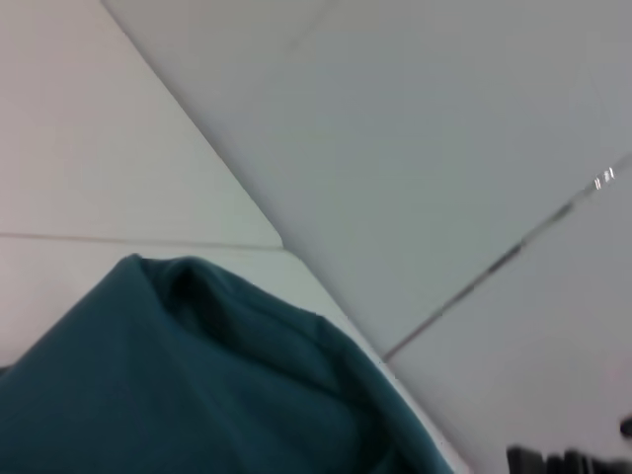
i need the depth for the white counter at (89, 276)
Approximately 41.3 centimetres

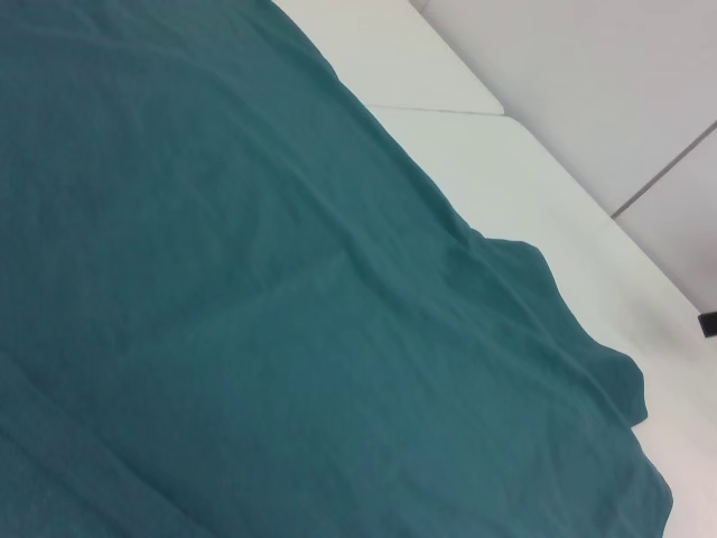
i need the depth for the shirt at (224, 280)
Approximately 36.0 centimetres

